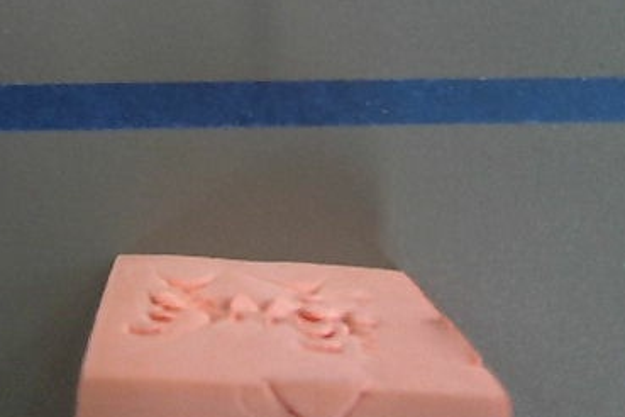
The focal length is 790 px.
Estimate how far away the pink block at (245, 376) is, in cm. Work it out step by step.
Physical size ≈ 6.1 cm
Edges: (82, 376), (492, 376)
Size in pixels = 492 − 82 = 410 px
Distance from the camera = focal length × physical size / size in pixels = 790 × 6.1 / 410 = 11.8 cm
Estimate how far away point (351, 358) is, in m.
0.12
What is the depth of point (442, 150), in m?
0.17
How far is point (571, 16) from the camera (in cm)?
17.1
